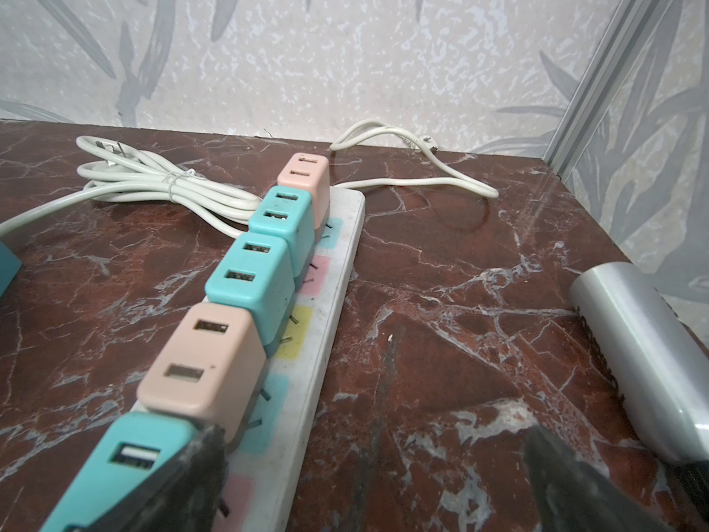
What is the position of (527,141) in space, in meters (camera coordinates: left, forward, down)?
(-0.259, 0.436, -0.174)

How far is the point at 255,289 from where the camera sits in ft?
0.43

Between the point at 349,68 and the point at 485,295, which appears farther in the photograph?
the point at 349,68

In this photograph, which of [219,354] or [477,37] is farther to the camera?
[477,37]

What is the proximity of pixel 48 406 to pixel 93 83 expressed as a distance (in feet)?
1.29

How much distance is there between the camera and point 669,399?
0.15 metres

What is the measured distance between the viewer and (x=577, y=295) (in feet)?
0.70

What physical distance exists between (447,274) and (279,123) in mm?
316

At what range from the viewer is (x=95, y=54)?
0.37 m

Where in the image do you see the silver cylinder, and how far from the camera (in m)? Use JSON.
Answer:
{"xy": [656, 364], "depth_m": 0.160}

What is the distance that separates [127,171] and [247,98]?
7.46 inches

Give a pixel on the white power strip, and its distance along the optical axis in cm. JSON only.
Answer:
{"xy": [318, 368], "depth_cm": 16.0}

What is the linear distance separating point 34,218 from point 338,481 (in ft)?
0.97

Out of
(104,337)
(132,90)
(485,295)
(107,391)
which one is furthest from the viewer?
(132,90)

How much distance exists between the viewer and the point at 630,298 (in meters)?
0.19

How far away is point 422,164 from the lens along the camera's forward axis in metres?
0.38

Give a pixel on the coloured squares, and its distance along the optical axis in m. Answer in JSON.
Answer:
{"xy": [295, 340], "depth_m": 0.166}

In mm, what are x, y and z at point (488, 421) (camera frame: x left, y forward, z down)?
(-80, 172, 86)

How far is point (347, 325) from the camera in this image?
211mm

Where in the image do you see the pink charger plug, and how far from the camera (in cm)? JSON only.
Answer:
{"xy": [201, 364], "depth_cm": 10.8}

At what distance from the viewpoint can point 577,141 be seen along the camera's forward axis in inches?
15.94
